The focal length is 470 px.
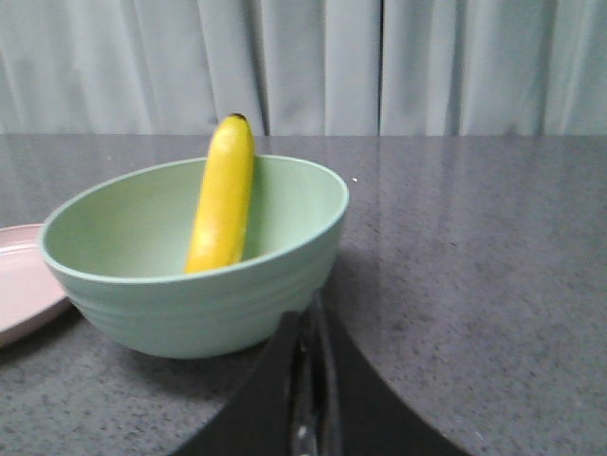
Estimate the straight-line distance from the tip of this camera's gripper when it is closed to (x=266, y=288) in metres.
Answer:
0.13

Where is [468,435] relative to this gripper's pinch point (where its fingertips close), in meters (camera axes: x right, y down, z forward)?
(0.086, 0.084, 0.134)

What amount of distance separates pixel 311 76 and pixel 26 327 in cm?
57.5

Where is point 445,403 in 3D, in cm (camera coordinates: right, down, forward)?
(8.3, 10.7, 27.0)

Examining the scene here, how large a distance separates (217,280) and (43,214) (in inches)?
17.19

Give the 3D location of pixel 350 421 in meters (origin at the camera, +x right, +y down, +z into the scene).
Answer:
(0.007, 0.030, 0.069)

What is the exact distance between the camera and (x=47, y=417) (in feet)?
0.92

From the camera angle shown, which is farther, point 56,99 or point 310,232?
point 56,99

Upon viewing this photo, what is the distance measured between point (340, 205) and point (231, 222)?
0.301 feet

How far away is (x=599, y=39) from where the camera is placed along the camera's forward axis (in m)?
0.63

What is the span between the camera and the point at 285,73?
76.7 centimetres

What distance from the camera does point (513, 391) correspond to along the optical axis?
274 millimetres

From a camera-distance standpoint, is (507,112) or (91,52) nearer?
(507,112)

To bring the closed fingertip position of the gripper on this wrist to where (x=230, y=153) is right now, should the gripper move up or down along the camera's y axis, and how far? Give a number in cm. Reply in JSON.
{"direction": "up", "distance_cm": 8.2}

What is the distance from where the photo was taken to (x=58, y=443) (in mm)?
265

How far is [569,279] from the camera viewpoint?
368 millimetres

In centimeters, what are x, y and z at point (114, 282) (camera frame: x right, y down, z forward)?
(-9.3, 3.2, 23.3)

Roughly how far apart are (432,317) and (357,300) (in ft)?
0.19

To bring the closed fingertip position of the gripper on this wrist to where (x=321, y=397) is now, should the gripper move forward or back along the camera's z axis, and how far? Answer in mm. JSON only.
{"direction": "back", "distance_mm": 29}

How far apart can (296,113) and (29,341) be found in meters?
0.56

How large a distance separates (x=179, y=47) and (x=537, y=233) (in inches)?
24.53

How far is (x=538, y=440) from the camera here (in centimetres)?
24.4

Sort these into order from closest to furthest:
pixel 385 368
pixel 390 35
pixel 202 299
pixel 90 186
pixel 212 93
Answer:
pixel 202 299
pixel 385 368
pixel 90 186
pixel 390 35
pixel 212 93

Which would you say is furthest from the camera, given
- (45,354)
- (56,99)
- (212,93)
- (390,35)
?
(56,99)

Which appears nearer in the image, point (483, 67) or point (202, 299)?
point (202, 299)

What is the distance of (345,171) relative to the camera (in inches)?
24.65

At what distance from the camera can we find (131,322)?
25.4cm
